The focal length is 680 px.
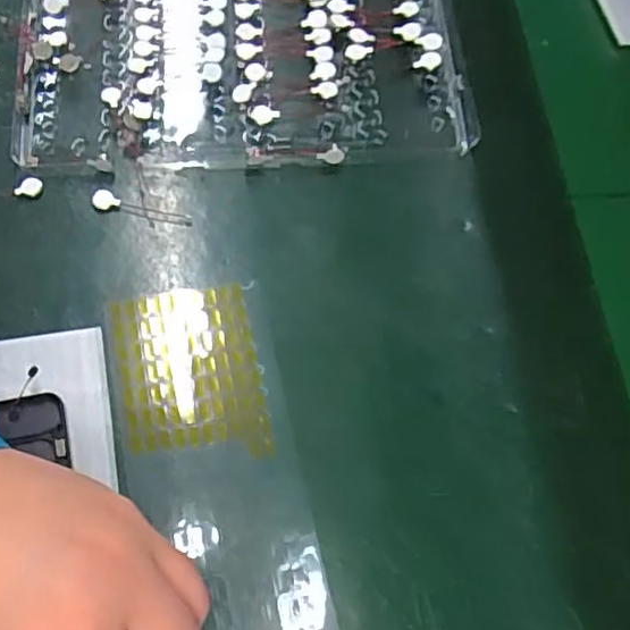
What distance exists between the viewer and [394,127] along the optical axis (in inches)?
13.08

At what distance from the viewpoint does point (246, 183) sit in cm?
32.4

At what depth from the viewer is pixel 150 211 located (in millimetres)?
310

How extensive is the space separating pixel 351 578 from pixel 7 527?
0.446 ft

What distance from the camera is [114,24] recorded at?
0.335 m

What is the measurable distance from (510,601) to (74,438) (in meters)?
0.175

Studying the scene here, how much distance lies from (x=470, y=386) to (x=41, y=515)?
7.22 inches

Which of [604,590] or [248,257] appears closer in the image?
[604,590]

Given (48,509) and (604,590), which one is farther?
(604,590)

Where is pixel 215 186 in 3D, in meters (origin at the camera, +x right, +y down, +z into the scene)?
(-0.049, -0.061, 0.321)

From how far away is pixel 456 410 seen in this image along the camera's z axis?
0.298 meters

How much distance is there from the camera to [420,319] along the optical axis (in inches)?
12.22

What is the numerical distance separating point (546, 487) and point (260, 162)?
18.2 cm

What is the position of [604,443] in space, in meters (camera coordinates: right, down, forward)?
(0.107, 0.050, 0.296)

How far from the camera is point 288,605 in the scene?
258 mm

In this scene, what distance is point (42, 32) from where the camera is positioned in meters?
0.328

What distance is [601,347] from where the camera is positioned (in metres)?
0.310

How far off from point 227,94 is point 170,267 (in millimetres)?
91

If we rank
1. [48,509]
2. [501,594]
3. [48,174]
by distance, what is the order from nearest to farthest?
1. [48,509]
2. [501,594]
3. [48,174]

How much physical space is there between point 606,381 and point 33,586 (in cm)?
23.5

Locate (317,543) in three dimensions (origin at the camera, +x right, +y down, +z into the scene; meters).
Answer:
(-0.002, 0.089, 0.269)

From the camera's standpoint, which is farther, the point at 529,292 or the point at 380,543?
the point at 529,292

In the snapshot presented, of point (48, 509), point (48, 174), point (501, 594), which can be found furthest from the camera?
point (48, 174)
